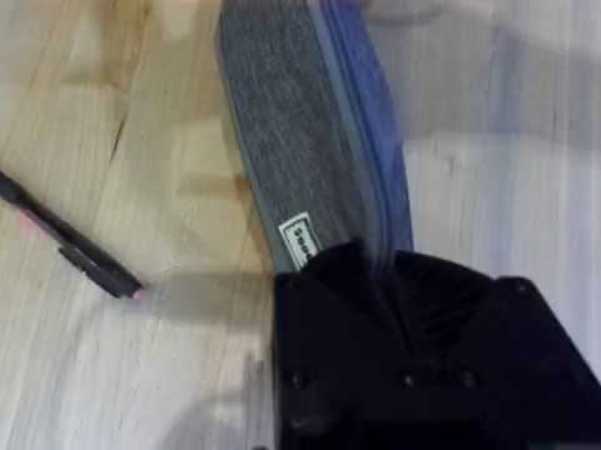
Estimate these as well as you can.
### The spot at (242,245) vs the small white label located at (299,240): is the first one farther from the camera?
a. Yes b. No
a. Yes

### The spot at (243,80) vs the spot at (170,221): is the first one farther from the camera?
a. Yes b. No
b. No

### The spot at (576,158) vs the spot at (88,261): is the first one farther from the camera?
a. No b. Yes
b. Yes

### Give me the depth of the spot at (187,409).
a. 13.8 centimeters b. 24.7 centimeters
b. 24.7 centimeters

### What's the distance to the spot at (94,166) from the camera position?
a. 16.7 centimeters b. 10.2 centimeters c. 27.6 centimeters
c. 27.6 centimeters

### How far is the small white label located at (299,240) to the spot at (242,245)?
a. 9.7 centimeters b. 3.4 centimeters c. 4.8 centimeters d. 6.8 centimeters
d. 6.8 centimeters

### If I drew a straight line from the spot at (94,166) to the spot at (576,158), how long would it be?
a. 16.3 centimeters b. 30.4 centimeters
b. 30.4 centimeters

